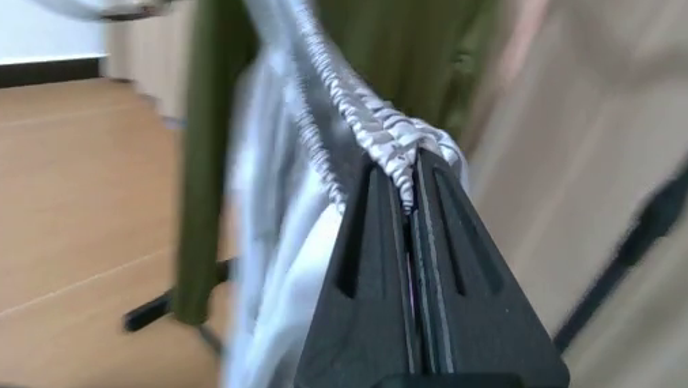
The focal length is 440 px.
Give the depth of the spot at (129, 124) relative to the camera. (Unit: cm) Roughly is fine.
Approximately 160 cm.
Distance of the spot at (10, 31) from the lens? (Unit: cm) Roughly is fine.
Maybe 172 cm.
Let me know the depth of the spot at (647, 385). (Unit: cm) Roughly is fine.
Estimated at 75 cm.
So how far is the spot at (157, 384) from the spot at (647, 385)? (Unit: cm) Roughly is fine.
~96 cm
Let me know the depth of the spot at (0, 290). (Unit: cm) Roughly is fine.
The depth is 104 cm.
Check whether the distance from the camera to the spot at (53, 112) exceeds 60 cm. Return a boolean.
True
